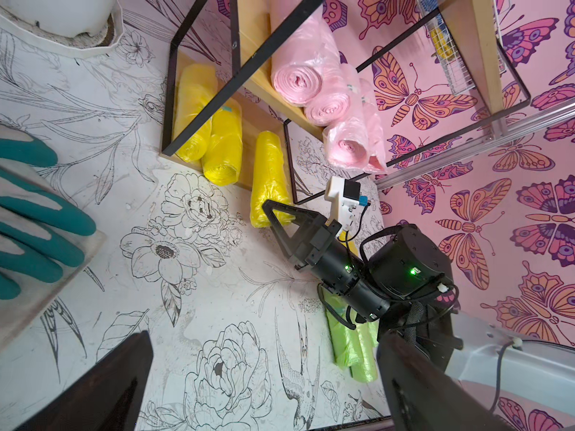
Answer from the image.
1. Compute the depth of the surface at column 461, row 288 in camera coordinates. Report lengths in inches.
about 31.1 in
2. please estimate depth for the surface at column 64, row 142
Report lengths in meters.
about 0.237 m
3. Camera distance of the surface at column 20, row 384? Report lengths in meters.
about 0.173 m
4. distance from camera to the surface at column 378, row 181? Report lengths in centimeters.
about 108.5 cm
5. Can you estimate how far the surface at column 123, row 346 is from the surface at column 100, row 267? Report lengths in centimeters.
about 20.8 cm
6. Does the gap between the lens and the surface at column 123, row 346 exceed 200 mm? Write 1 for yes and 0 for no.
0
